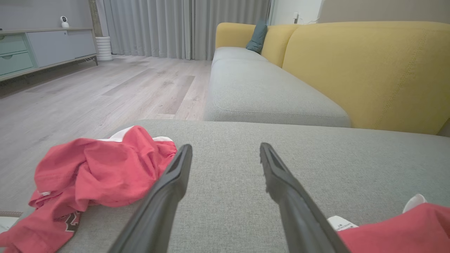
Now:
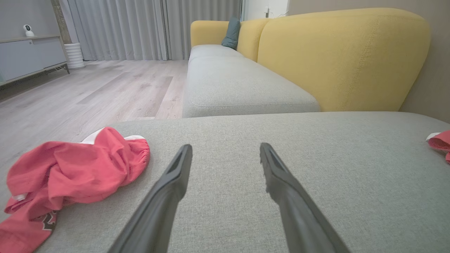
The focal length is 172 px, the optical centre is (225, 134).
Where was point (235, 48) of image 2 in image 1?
[260, 52]
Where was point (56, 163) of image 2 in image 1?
[85, 161]
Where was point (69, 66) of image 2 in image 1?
[98, 58]
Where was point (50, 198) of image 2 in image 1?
[77, 199]
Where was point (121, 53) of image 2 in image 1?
[147, 49]
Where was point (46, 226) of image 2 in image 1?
[69, 227]
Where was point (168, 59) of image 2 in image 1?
[191, 58]
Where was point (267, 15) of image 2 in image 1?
[296, 21]
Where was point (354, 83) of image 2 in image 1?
[392, 100]
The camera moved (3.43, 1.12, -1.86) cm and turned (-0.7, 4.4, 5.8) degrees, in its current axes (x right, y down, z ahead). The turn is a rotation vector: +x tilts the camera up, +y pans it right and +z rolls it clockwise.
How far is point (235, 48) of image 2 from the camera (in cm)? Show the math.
In image 1: (260, 52)
Lens distortion: small
Corrected for the turn = (260, 52) rotated by (0.7, -4.4, -5.8) degrees = (238, 48)
Disparity in x = 238 - 235 = 3 px, too small to triangulate
Depth by eye ≈ 228.7 cm
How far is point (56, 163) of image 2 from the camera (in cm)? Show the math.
In image 1: (85, 161)
Lens distortion: too large to triangulate
Depth by eye ≈ 20.9 cm
